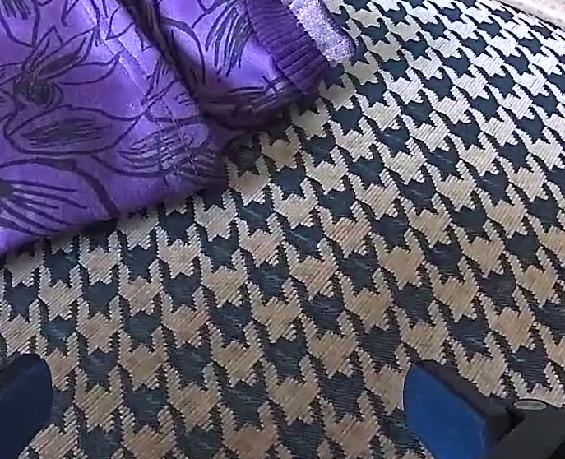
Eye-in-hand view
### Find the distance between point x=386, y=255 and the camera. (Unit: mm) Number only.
234

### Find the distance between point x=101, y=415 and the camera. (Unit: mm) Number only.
199

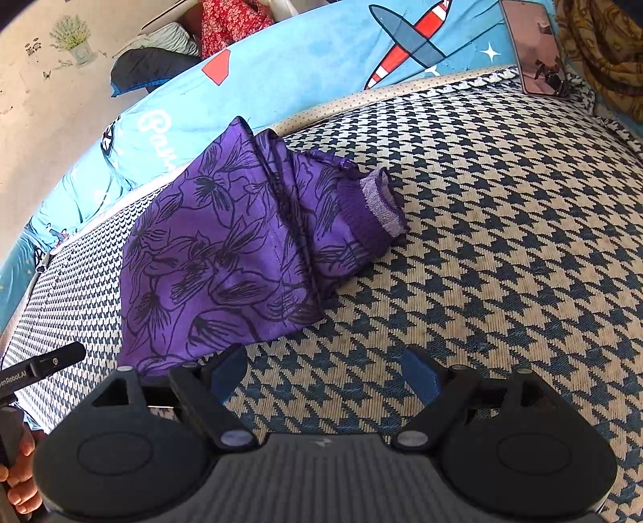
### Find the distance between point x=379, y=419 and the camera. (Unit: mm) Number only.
154

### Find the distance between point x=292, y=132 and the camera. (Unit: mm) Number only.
418

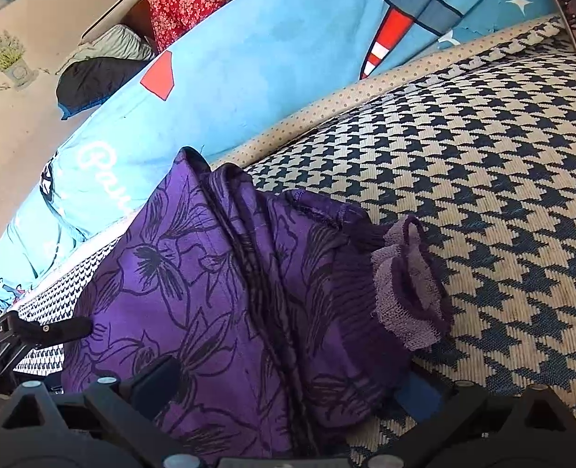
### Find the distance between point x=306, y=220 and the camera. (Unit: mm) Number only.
193

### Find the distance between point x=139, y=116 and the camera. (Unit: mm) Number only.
425

